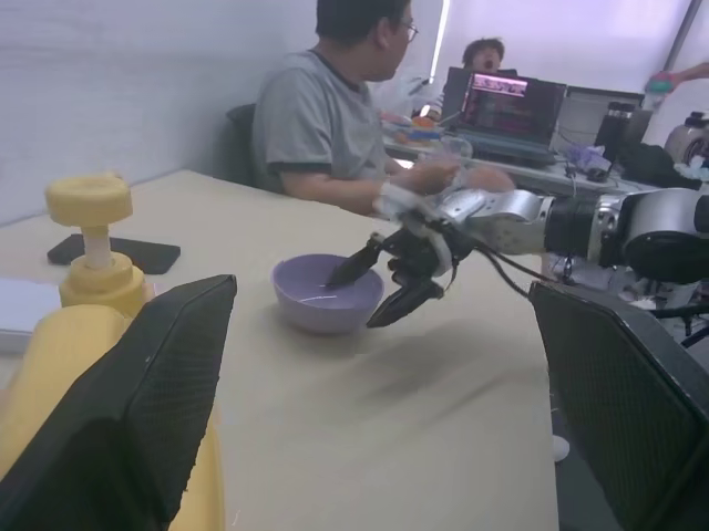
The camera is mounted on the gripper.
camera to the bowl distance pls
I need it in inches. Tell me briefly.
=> The bowl has a depth from the camera of 20.5 in.
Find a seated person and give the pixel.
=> [334, 111]
